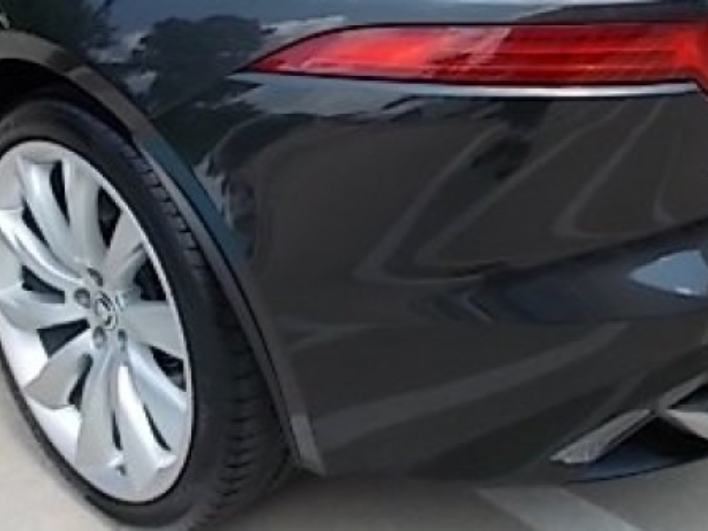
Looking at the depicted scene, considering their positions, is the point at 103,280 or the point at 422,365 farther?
the point at 103,280

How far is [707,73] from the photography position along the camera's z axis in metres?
1.71

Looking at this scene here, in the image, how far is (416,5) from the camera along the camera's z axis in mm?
1693

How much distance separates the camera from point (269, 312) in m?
1.86

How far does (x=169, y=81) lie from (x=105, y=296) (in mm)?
502

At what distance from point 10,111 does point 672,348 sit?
1.26 metres

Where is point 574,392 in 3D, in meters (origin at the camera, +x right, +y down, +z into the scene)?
(0.31, 0.18, 1.80)

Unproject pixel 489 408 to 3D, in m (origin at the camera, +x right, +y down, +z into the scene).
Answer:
(0.19, 0.20, 1.83)

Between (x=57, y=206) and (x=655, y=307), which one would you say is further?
(x=57, y=206)

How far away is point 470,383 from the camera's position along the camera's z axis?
1815mm

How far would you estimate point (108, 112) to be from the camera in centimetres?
204

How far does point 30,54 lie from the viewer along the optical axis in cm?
212

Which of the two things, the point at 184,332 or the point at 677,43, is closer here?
the point at 677,43

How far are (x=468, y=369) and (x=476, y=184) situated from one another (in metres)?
0.27

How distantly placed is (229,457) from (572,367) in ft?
1.96

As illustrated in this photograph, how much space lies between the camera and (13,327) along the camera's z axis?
2477 mm

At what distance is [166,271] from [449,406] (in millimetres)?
489

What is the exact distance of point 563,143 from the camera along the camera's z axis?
66.0 inches

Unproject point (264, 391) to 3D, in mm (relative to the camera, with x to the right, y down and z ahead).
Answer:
(-140, 195, 1999)

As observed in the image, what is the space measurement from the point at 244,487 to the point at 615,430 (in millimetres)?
620

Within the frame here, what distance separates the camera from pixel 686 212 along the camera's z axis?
1783 millimetres
